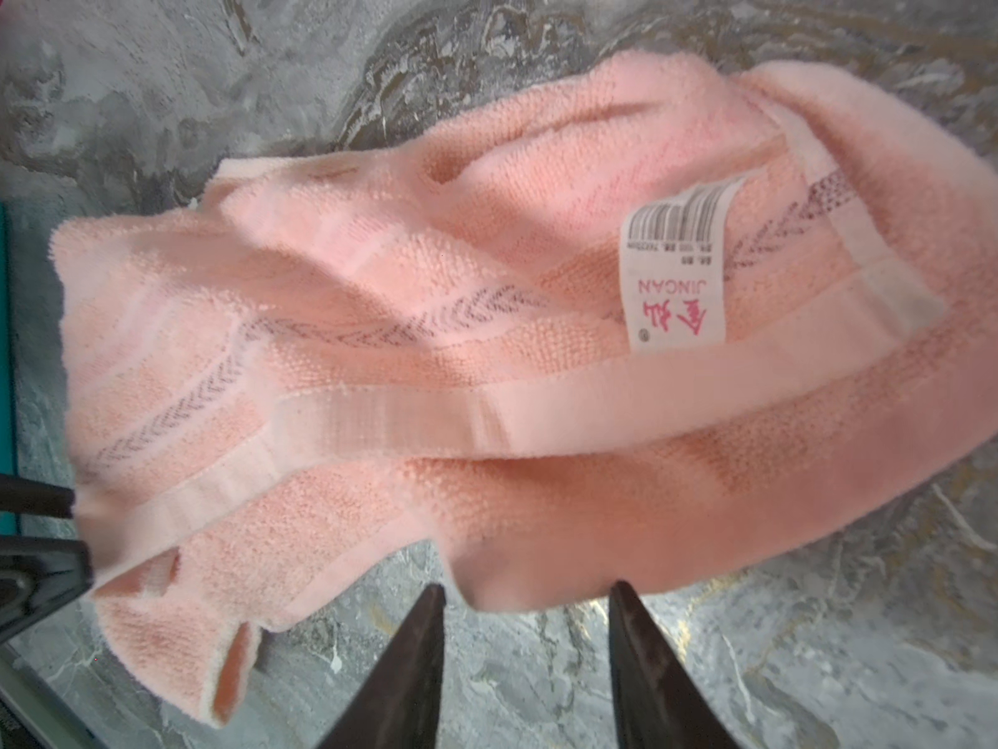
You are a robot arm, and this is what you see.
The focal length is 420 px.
Straight-line range from the fingertips to the white label located at (672, 235): 9.0 cm.
To be level with the cloth located at (356, 376), the gripper must still advance 4.3 cm.
Measured sideways from the fingers, the position of the cloth located at (356, 376) is 4.7 cm left.
